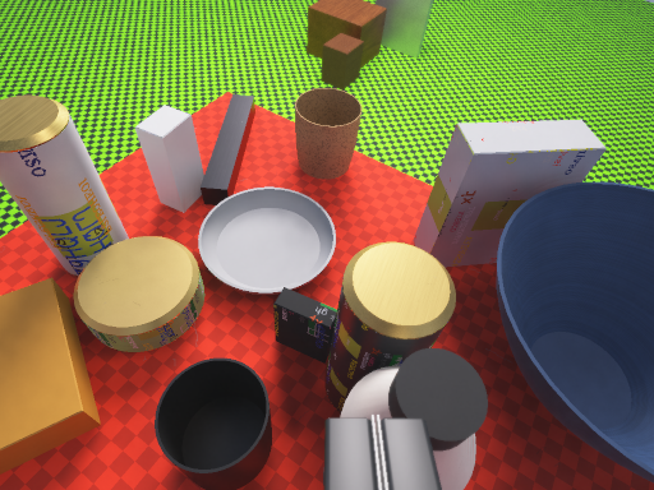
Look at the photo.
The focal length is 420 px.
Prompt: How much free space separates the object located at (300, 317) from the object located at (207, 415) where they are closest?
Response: Around 4.5 cm.

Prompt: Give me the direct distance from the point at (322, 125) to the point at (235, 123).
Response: Around 11.5 cm.

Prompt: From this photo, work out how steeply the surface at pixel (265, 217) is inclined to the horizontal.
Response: Around 0 deg.

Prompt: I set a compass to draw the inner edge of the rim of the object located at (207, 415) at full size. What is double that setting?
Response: Around 5.5 cm.

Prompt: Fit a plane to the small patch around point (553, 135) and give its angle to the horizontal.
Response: Around 0 deg.

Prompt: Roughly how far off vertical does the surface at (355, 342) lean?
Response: Around 0 deg.

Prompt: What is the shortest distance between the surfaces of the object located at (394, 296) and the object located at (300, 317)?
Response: Around 0.4 cm.

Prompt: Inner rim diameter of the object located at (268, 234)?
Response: Around 11.0 cm.

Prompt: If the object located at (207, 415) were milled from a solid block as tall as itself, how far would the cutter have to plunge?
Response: Around 6.0 cm.

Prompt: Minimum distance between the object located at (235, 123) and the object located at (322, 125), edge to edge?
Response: Around 5.5 cm.

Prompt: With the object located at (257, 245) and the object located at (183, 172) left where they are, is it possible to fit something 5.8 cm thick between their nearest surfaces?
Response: Nope.

